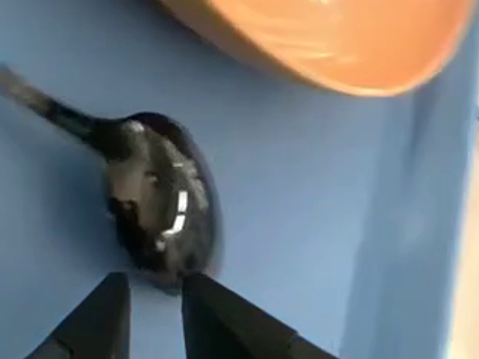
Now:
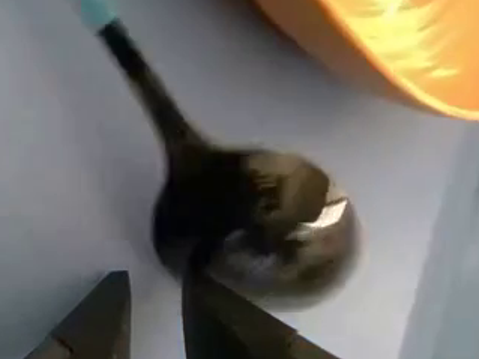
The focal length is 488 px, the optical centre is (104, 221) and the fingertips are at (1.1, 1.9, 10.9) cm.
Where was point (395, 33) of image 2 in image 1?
[299, 27]
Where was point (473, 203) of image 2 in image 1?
[404, 175]
